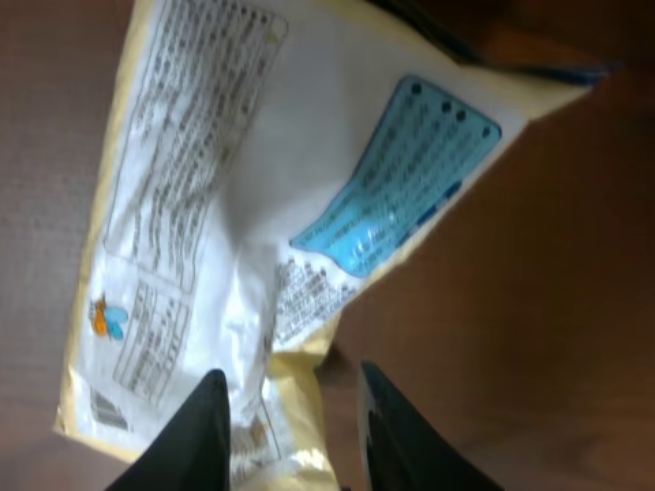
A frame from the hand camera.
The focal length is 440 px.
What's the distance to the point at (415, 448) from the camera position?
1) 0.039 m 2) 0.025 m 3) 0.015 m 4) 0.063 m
4) 0.063 m
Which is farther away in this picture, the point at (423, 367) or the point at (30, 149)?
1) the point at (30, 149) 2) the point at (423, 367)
2) the point at (423, 367)
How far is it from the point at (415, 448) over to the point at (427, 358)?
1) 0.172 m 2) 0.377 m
1) 0.172 m
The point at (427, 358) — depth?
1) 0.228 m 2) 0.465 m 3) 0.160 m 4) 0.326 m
1) 0.228 m
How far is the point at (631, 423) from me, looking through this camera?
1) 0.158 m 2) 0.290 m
2) 0.290 m
